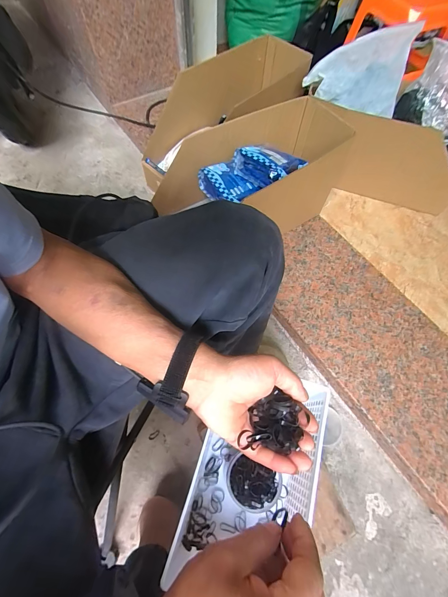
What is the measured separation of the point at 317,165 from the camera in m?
0.59

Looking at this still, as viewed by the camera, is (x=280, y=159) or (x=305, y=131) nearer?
(x=280, y=159)

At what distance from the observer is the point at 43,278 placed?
0.28 meters

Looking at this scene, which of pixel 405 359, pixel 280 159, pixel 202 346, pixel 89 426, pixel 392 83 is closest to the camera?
pixel 202 346

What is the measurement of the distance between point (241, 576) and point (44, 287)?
298 mm

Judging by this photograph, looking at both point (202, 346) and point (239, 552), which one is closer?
point (239, 552)

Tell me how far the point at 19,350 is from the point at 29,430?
0.09 m

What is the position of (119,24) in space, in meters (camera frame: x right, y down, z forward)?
(-0.315, -0.828, 0.841)

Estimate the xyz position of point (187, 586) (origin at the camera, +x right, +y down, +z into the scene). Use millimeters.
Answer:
(-24, 190, 184)

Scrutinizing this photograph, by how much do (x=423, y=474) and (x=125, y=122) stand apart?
1317 mm

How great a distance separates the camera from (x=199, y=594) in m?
0.18

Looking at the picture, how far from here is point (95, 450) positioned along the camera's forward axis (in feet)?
1.21

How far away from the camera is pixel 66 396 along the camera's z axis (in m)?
0.34

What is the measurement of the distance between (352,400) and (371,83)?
863mm

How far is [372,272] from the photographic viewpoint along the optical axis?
774 mm

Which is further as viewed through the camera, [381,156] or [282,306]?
[381,156]

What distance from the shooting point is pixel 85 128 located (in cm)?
104.7

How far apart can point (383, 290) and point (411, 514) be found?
1.646 ft

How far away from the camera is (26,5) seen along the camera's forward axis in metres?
1.31

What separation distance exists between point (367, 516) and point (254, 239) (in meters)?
0.65

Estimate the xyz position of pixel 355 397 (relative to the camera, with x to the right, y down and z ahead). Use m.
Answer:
(0.291, 0.218, 0.616)

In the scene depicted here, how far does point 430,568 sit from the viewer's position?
55.0cm

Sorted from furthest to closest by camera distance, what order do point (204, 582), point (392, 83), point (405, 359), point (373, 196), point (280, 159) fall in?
point (373, 196)
point (392, 83)
point (405, 359)
point (280, 159)
point (204, 582)
